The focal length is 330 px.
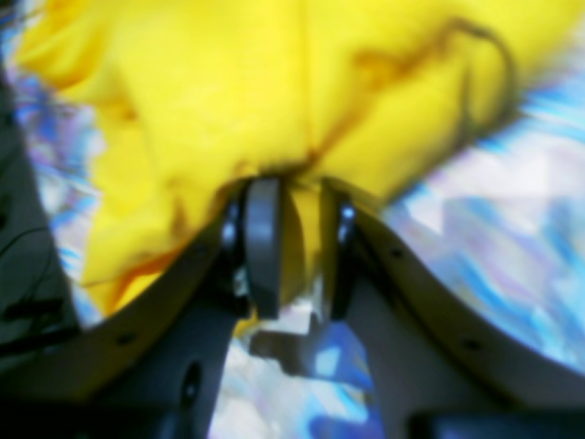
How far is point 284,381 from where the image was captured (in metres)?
0.166

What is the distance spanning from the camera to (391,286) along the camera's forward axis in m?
0.071

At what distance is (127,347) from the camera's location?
5.5 centimetres

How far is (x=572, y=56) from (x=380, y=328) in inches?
5.76

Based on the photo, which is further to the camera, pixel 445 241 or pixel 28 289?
pixel 28 289

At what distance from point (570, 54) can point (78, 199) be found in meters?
0.265

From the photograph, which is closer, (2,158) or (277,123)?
(277,123)

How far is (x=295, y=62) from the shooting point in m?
0.127

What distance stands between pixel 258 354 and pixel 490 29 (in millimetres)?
171

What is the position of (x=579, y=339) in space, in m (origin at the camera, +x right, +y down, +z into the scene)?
(0.114, 0.048, 0.131)

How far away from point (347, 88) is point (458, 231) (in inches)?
3.11

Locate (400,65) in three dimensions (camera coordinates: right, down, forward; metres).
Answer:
(0.041, -0.059, 0.127)

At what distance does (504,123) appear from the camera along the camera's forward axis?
0.143 meters

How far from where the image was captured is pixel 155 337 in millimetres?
58

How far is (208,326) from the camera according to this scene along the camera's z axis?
7.9 cm

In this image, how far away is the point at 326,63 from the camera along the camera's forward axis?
126 mm

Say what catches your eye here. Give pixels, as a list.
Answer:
- T-shirt (245,91)
